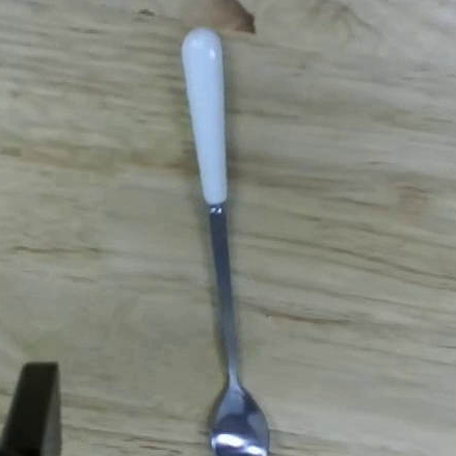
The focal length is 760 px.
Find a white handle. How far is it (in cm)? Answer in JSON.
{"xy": [203, 52], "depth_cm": 25.6}
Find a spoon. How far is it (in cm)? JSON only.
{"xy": [240, 431], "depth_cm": 31.0}
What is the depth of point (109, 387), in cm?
31.7
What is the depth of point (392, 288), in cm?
29.3
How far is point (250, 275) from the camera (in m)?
0.29
